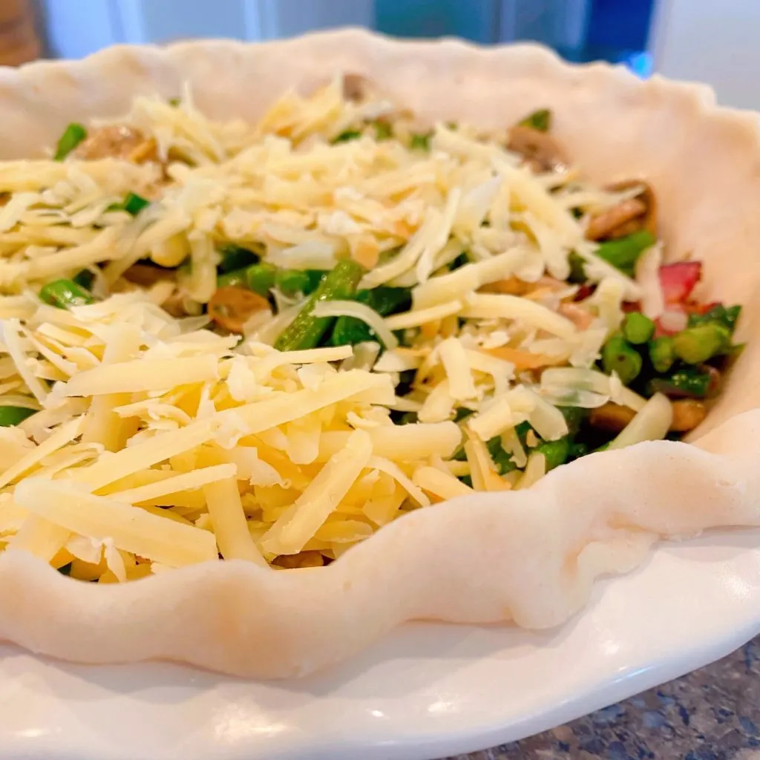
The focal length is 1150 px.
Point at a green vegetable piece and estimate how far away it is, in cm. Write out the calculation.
Pixel: (325, 292)
Endpoints: (286, 350), (356, 263)
Size in pixels = sqrt((356 - 286)**2 + (350 - 263)**2) = 112 px
Actual size ~ 3.1 cm
Depth = focal length * actual size / size in pixels = 1150 * 3.1 / 112 = 31.8 cm
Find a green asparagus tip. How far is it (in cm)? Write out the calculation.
Pixel: (701, 342)
Endpoints: (675, 350), (730, 334)
Size in pixels = sqrt((730 - 675)**2 + (350 - 334)**2) = 57 px
Actual size ~ 1.6 cm
Depth = focal length * actual size / size in pixels = 1150 * 1.6 / 57 = 32.3 cm
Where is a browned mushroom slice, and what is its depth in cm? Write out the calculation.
Pixel: (117, 145)
Endpoints: (80, 145), (156, 146)
Size in pixels = sqrt((156 - 80)**2 + (146 - 145)**2) = 76 px
Actual size ~ 2.6 cm
Depth = focal length * actual size / size in pixels = 1150 * 2.6 / 76 = 39.3 cm
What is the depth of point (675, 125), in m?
0.397
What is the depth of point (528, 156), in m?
0.424
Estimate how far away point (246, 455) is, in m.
0.261
